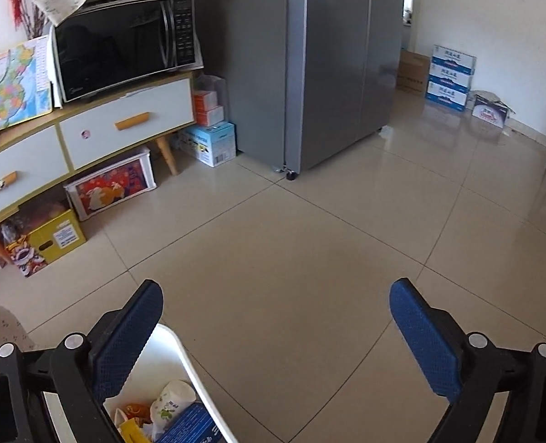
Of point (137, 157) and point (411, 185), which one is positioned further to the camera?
point (411, 185)

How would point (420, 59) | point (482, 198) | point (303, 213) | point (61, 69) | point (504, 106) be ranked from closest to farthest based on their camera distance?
1. point (61, 69)
2. point (303, 213)
3. point (482, 198)
4. point (504, 106)
5. point (420, 59)

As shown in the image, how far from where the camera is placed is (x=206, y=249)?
788 mm

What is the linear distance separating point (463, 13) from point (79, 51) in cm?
295.0

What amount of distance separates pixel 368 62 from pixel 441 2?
1985mm

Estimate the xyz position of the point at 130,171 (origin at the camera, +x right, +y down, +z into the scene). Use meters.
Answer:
(-0.518, -0.174, 0.915)

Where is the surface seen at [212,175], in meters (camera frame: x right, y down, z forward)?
(-0.235, -0.177, 1.072)

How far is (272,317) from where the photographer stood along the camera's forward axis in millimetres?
626

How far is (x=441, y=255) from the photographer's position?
74.8 cm

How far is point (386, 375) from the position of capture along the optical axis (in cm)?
50.0

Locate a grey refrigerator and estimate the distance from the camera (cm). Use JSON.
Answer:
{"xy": [322, 44], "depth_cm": 75.3}

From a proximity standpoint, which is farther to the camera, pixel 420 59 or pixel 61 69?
pixel 420 59

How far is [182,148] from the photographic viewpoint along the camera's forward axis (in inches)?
47.62

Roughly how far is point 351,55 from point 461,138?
1.10m

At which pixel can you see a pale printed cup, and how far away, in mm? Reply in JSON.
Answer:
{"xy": [172, 403], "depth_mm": 368}

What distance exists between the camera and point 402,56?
2.13m

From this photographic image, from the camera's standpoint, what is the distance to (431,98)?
7.034 ft

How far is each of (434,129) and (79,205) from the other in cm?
195.2

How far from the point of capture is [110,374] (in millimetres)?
64
